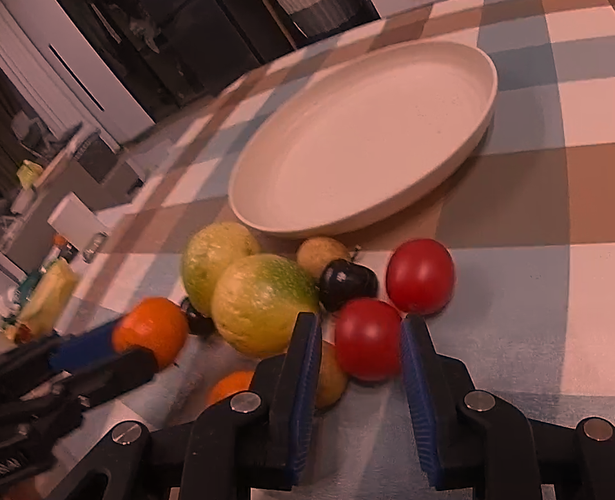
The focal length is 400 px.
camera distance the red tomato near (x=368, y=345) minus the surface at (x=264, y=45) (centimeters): -184.1
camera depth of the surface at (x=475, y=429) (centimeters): 7.0
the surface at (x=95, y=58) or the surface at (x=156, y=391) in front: surface at (x=156, y=391)
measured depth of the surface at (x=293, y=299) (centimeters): 16.7
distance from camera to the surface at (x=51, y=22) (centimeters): 228.7
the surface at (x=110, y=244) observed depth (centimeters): 46.4
